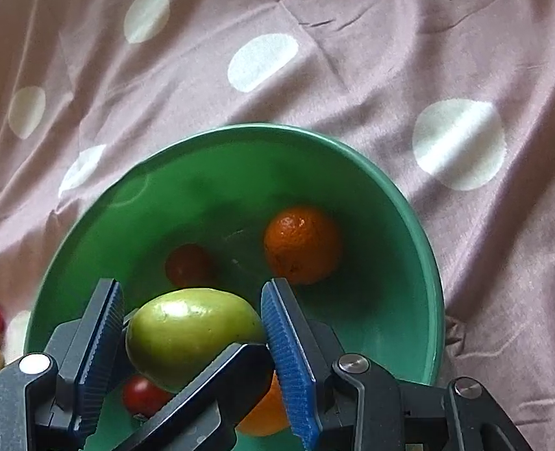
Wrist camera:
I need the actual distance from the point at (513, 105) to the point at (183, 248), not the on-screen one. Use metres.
0.237

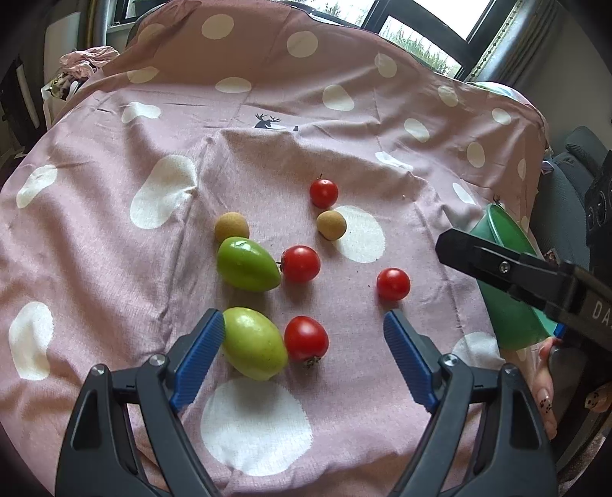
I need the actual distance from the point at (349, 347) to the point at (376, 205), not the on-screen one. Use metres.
0.166

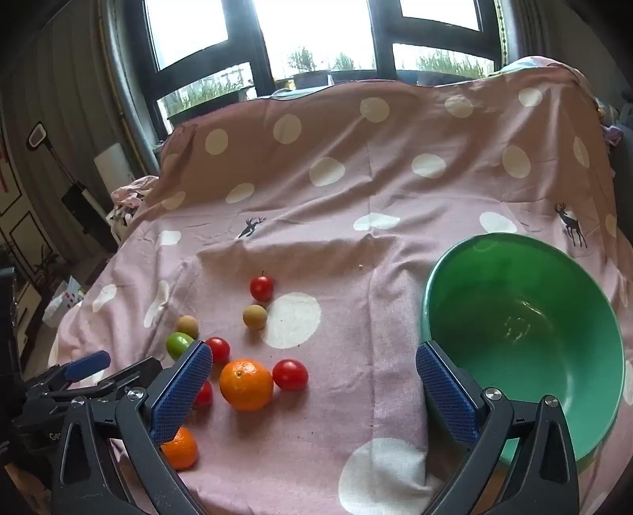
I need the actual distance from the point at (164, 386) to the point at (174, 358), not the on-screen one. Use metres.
0.179

